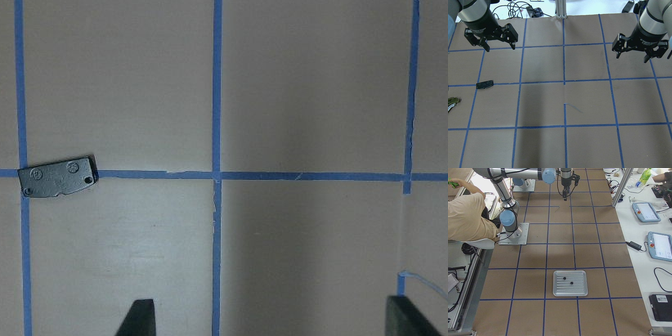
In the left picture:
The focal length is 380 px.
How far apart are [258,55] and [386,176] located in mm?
222

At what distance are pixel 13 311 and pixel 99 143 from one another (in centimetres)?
24.9

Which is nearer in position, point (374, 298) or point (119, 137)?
point (119, 137)

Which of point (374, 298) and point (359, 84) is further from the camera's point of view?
point (374, 298)

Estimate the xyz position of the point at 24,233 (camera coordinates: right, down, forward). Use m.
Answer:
(-0.250, 0.083, 0.491)

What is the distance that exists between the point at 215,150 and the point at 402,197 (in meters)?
0.248

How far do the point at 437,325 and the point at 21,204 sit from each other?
0.569 m

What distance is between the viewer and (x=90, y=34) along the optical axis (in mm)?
456

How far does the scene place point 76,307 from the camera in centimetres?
50.4

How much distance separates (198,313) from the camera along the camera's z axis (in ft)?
1.651

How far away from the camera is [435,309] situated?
50.6cm

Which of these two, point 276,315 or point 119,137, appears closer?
point 119,137

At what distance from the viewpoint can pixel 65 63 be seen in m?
0.462

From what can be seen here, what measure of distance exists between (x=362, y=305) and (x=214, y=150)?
288mm

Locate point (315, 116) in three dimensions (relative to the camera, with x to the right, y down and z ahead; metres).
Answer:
(0.112, -0.064, 0.467)

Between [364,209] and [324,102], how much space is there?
14.9 cm

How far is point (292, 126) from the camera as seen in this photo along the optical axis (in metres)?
0.469

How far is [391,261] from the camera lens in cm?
49.6

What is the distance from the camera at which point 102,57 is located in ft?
1.509

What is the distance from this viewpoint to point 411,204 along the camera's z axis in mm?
483

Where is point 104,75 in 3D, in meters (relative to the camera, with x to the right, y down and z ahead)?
(-0.141, -0.110, 0.463)
